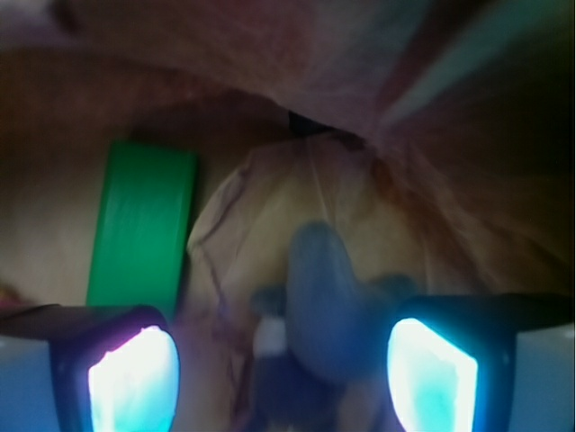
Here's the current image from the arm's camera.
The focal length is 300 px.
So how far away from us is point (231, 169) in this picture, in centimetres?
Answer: ~11.1 centimetres
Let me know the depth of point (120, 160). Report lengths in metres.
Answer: ~0.095 metres
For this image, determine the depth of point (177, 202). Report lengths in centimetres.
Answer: ~9.8 centimetres
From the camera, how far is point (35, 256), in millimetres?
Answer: ~101 millimetres
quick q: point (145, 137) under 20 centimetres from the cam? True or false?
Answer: true
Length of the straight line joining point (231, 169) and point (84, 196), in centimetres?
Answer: ~5.5 centimetres
